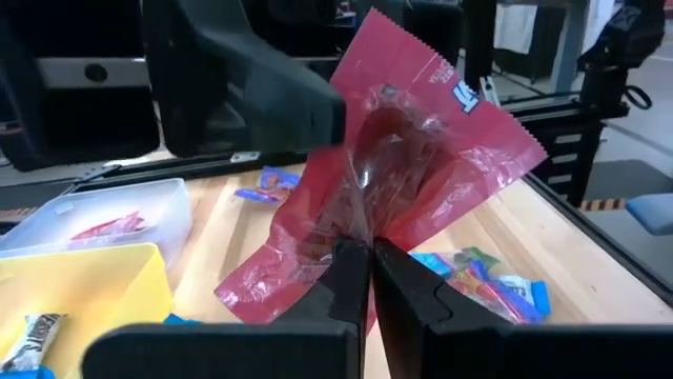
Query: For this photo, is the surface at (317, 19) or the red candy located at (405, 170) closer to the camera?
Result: The red candy located at (405, 170) is nearer.
